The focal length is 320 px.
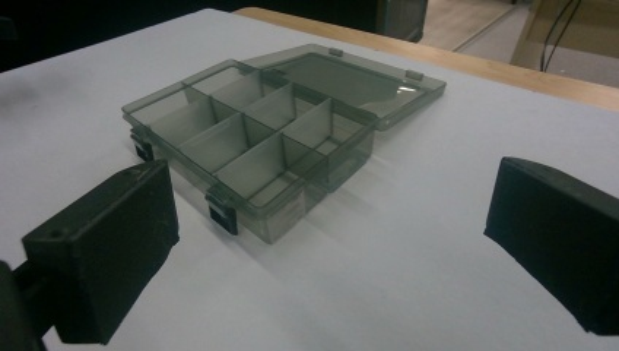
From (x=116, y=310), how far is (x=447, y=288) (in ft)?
0.59

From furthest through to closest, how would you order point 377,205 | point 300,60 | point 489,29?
point 489,29, point 300,60, point 377,205

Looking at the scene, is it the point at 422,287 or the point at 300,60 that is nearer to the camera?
the point at 422,287

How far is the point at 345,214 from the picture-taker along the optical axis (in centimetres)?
23.7

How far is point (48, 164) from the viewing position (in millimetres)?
301

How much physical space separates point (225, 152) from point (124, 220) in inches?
8.44

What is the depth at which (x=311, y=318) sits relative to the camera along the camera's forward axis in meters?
0.18

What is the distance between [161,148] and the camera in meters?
0.26

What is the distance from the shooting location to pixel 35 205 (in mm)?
262

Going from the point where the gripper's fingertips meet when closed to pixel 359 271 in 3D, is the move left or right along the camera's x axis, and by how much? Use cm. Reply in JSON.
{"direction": "right", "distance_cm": 2.4}

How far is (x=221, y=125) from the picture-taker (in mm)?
260

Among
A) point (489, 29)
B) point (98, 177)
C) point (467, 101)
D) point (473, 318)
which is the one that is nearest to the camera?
point (473, 318)

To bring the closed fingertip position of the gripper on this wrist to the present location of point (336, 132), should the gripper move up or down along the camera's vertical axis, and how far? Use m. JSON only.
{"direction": "up", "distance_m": 0.047}

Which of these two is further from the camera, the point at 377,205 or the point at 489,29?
the point at 489,29

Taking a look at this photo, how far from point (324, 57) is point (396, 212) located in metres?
0.26

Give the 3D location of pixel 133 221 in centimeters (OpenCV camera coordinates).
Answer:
(-3.9, 1.0, 7.0)

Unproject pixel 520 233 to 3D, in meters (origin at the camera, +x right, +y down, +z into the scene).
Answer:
(0.055, 0.015, 0.081)

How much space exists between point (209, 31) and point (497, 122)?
1.543 ft

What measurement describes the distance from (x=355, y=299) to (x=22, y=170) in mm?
327

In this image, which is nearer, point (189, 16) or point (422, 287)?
point (422, 287)

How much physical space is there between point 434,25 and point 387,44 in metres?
2.20

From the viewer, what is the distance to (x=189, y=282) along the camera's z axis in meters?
0.20

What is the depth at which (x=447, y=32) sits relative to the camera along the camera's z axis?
2.21 m

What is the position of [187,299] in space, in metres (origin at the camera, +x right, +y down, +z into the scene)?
(-0.075, 0.077, 0.195)

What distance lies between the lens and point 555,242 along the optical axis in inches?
2.82

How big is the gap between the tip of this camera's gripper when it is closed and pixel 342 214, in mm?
128

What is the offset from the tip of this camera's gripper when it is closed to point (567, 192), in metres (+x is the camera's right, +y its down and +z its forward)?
(0.048, -0.003, -0.044)
